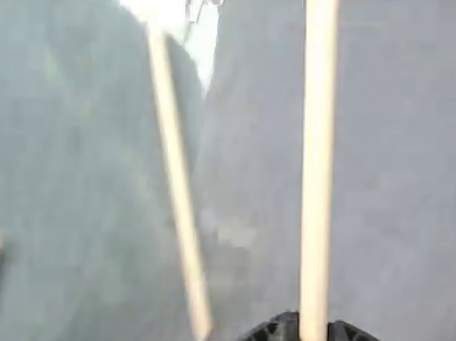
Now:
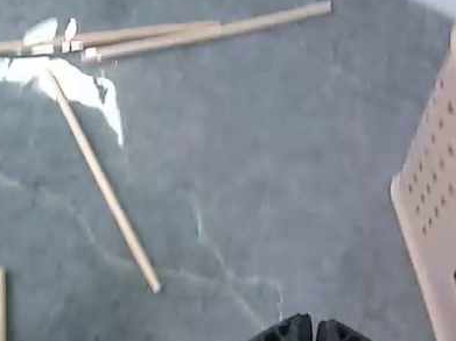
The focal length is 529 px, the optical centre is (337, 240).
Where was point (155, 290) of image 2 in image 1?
[203, 333]
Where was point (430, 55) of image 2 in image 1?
out of view
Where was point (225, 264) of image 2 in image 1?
hidden
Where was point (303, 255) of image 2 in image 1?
[415, 334]
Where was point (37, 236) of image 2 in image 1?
[64, 204]
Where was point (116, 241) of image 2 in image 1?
[168, 241]
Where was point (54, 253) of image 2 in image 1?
[80, 234]
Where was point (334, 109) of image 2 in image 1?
out of view
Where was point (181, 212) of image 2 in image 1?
[266, 225]
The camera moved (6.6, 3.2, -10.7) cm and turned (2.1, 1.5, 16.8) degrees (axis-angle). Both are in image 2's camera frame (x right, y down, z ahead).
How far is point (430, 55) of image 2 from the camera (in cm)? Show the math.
Same point in image 1: out of view, so can't triangulate
Estimated depth ~ 42.1 cm
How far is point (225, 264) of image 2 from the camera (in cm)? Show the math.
Same point in image 1: hidden, so can't triangulate
Estimated depth ~ 35.2 cm
